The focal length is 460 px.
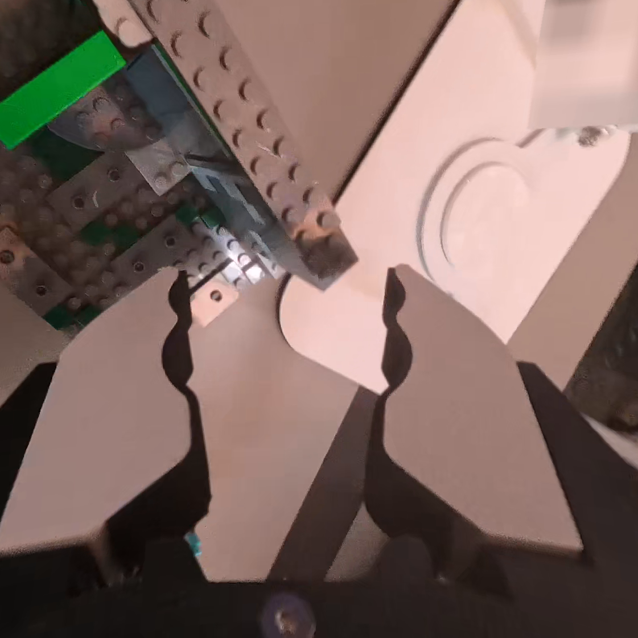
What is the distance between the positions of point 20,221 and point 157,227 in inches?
1.89

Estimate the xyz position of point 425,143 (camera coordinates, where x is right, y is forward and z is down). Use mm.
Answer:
(52, 229, -88)

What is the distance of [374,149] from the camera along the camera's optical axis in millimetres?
216

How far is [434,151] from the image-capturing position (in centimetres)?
23.3

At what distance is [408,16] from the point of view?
0.205m

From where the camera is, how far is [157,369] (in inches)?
3.44

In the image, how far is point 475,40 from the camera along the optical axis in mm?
222

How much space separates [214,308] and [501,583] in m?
0.165

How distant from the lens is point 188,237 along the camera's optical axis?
188mm

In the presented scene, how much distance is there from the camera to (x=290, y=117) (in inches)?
7.69

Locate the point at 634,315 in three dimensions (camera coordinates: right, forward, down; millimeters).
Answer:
(1159, 1784, -19)

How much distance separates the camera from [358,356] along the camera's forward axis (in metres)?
0.257

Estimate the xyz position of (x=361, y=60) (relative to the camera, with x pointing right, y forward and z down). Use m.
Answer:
(0.018, 0.202, -0.116)

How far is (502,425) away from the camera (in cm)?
8.1
